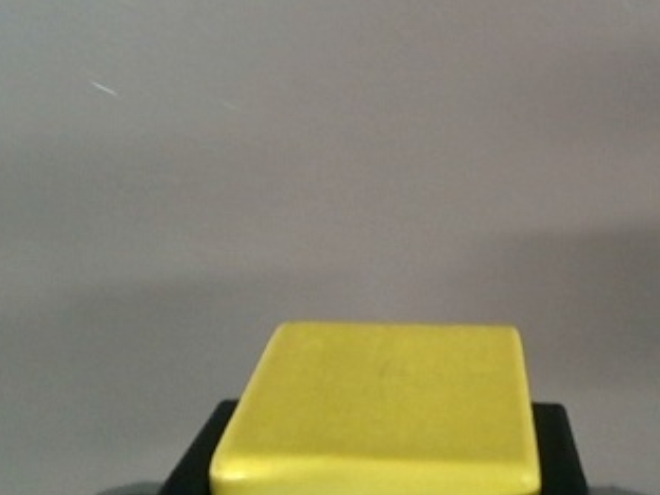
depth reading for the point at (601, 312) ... 29 centimetres
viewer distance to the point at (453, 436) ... 14 centimetres
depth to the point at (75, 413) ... 33 centimetres
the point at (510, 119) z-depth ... 27 centimetres
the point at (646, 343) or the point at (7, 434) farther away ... The point at (7, 434)
